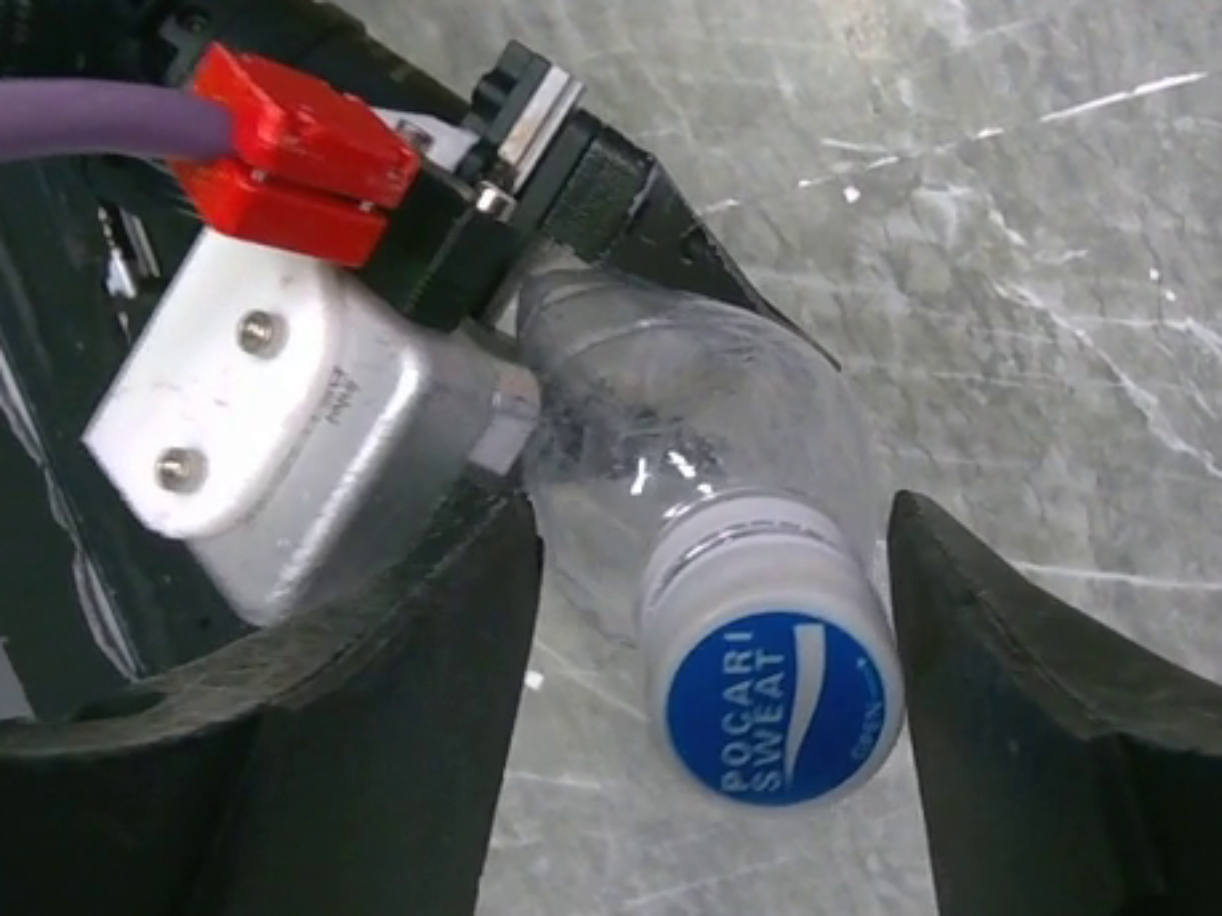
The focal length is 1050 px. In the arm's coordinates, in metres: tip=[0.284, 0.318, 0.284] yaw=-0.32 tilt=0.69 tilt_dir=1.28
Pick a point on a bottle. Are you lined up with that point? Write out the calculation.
Bottle: pixel (701, 461)
Where the gripper would land, going straight down: (708, 518)
Gap right in the picture: about -0.001 m
Gap up in the picture: about 0.009 m
Picture right, in the arm's axes = (cos(yaw), sin(yaw)) = (cos(-0.32), sin(-0.32)) = (0.949, -0.315)
Picture up, in the arm's axes = (-sin(yaw), cos(yaw)) = (0.315, 0.949)
Move = gap right * picture right + gap up * picture up = -0.001 * (0.949, -0.315) + 0.009 * (0.315, 0.949) = (0.002, 0.009) m
New position = tip + move = (0.284, 0.318) + (0.002, 0.009) = (0.286, 0.327) m
Distance to move = sqrt(0.002^2 + 0.009^2) = 0.009 m
Lined up (within 0.02 m)? 0.009 < 0.02, so yes
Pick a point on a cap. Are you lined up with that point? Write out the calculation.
Cap: pixel (765, 632)
Where the gripper would land, going straight down: (708, 518)
Gap right in the picture: about 0.009 m
Gap up in the picture: about -0.001 m
Picture right, in the arm's axes = (cos(yaw), sin(yaw)) = (cos(-0.32), sin(-0.32)) = (0.949, -0.315)
Picture up, in the arm's axes = (-sin(yaw), cos(yaw)) = (0.315, 0.949)
Move = gap right * picture right + gap up * picture up = 0.009 * (0.949, -0.315) + (-0.001) * (0.315, 0.949) = (0.008, -0.004) m
New position = tip + move = (0.284, 0.318) + (0.008, -0.004) = (0.292, 0.314) m
Distance to move = sqrt(0.008^2 + (-0.004)^2) = 0.009 m
Lined up (within 0.02 m)? 0.009 < 0.02, so yes
